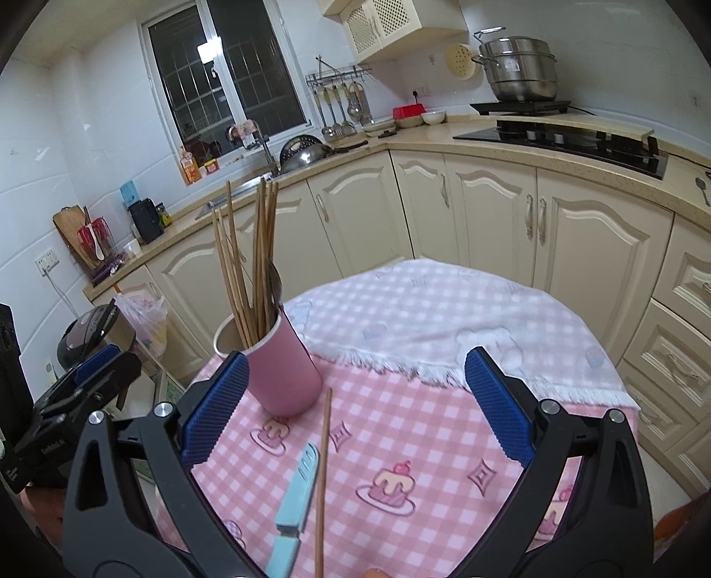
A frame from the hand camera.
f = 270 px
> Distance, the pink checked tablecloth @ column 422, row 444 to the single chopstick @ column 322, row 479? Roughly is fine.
10 cm
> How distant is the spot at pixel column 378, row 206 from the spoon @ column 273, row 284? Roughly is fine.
115 cm
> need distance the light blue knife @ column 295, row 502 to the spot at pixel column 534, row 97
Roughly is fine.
112 cm
